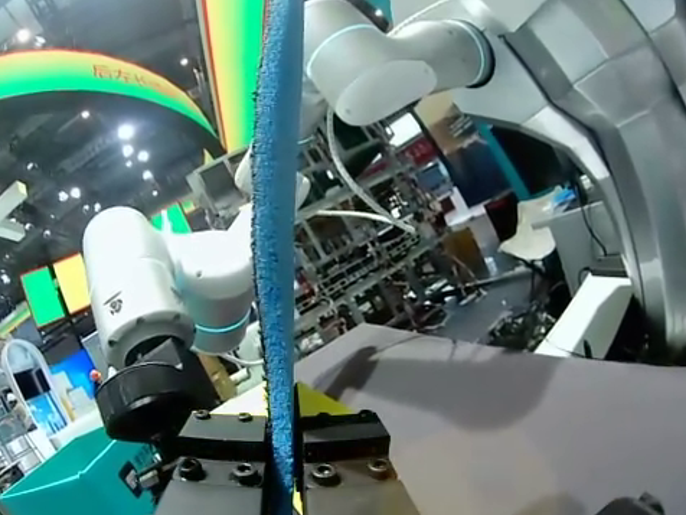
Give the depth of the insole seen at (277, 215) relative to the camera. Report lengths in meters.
0.07
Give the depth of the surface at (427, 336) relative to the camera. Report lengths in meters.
0.60
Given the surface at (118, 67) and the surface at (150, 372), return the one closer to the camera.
surface at (150, 372)
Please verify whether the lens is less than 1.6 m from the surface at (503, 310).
nope
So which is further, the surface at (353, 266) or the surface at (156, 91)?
surface at (156, 91)
